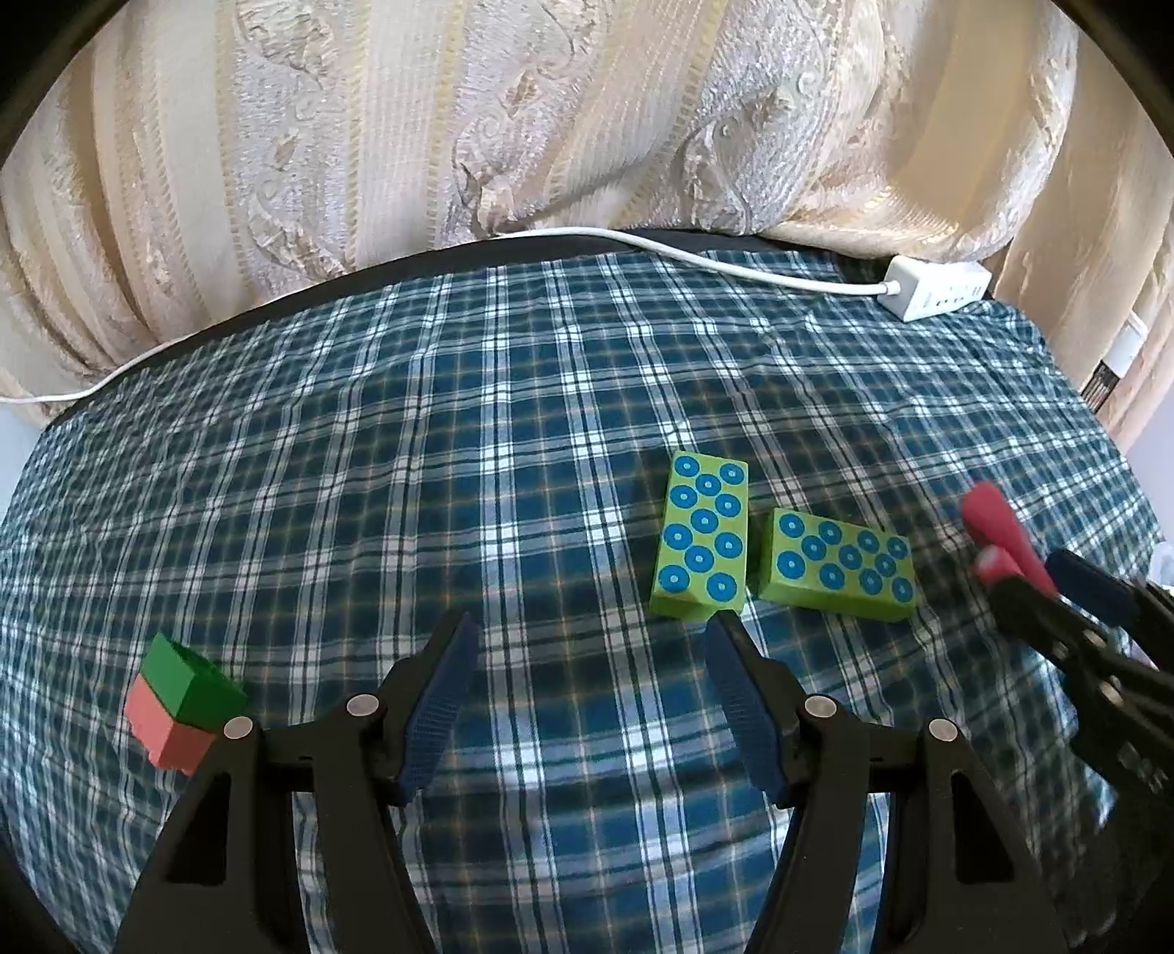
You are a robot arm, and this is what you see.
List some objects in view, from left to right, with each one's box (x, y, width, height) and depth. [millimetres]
green block: [649, 451, 99, 171], 138 mm
green block: [759, 509, 158, 113], 137 mm
white power strip: [878, 255, 114, 67], 239 mm

